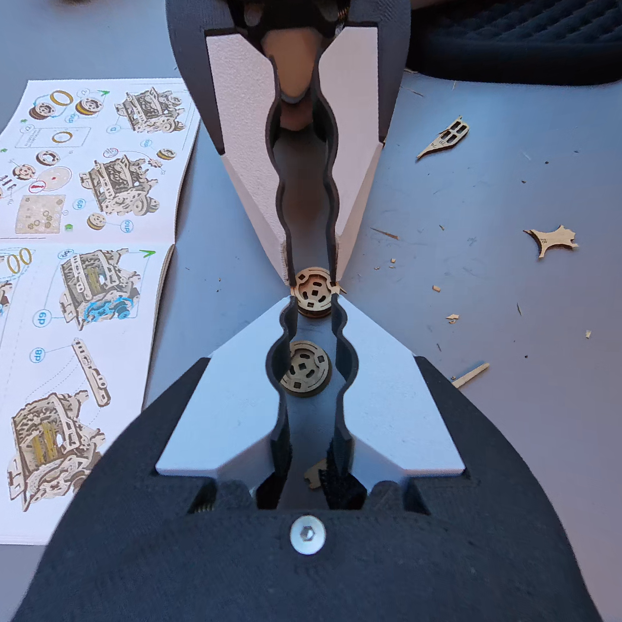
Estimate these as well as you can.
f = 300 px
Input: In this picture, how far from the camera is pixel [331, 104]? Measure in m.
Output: ~0.132m
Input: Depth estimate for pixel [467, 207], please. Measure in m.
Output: ~0.188m
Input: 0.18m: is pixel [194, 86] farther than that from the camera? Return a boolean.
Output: false
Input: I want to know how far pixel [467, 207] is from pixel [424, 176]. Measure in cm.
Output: ~3.4cm
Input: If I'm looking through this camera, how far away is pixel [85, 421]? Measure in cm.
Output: ~14.7cm
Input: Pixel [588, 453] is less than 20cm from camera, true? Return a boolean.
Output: true
